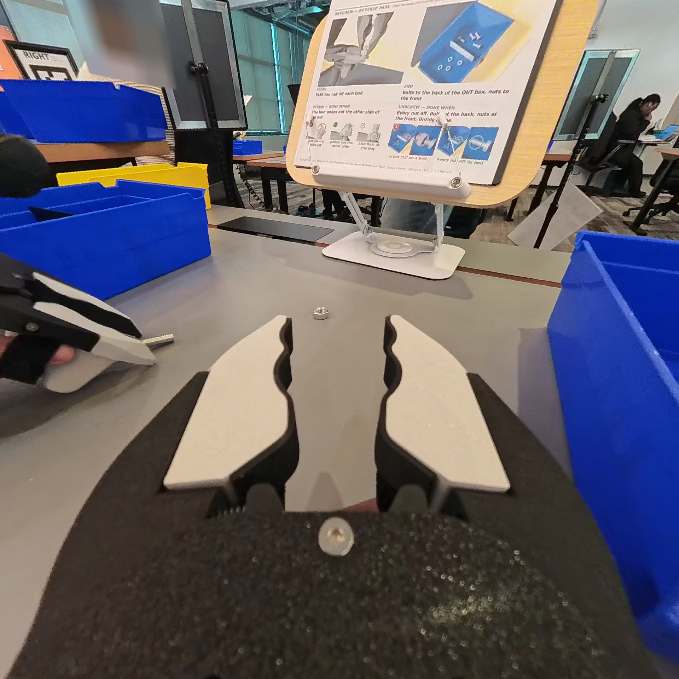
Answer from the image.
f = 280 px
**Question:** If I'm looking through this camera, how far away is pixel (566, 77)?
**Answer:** Close to 29.4 centimetres.

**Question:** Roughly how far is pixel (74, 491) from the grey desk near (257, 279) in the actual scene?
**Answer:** 31.0 centimetres

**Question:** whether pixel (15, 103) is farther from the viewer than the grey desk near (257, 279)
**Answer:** yes

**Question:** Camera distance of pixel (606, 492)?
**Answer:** I'd say 14.2 centimetres.

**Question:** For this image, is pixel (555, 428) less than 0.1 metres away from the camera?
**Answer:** no

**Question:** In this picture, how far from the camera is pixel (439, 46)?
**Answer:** It's about 34.2 centimetres away.

